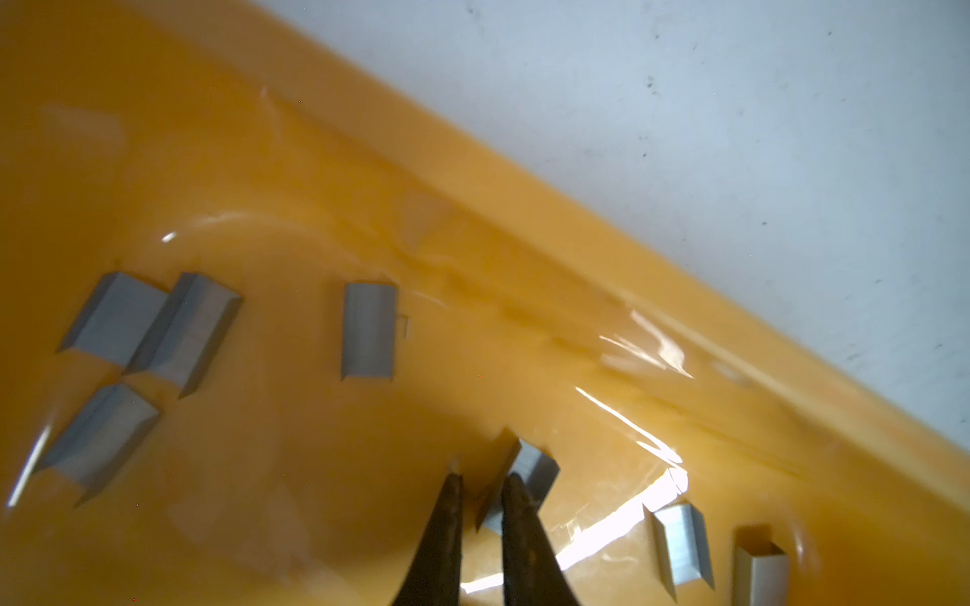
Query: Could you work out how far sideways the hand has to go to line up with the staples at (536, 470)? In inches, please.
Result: 0.6 inches right.
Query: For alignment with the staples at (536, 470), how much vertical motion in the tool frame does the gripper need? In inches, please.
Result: 0.1 inches up.
